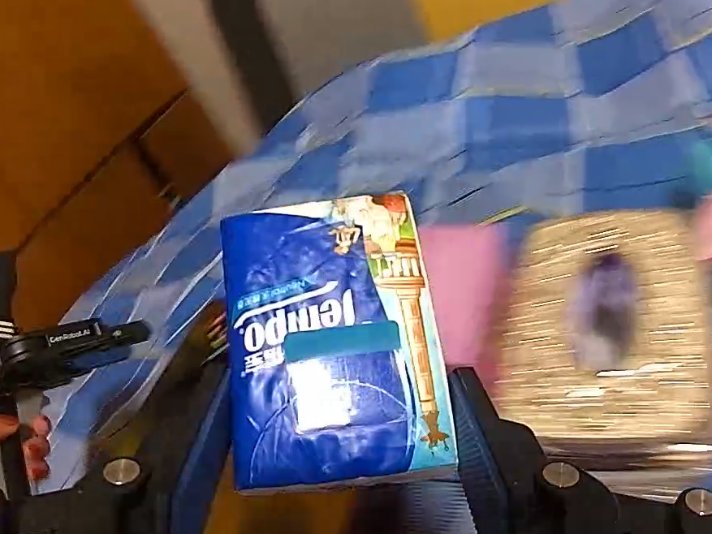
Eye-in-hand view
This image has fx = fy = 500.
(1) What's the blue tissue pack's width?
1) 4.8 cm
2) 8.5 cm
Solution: 1
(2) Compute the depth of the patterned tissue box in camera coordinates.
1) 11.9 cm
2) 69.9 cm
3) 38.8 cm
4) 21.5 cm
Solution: 4
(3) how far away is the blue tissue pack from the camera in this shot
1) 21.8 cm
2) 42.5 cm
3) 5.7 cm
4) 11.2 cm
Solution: 4
